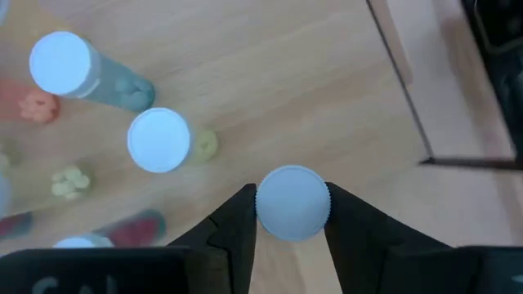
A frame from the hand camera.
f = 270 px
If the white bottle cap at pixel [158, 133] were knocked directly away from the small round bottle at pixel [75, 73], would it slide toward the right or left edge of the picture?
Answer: right
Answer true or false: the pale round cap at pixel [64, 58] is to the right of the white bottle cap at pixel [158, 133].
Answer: false
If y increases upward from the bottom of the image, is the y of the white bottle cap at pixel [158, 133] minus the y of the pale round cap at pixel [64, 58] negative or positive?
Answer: negative
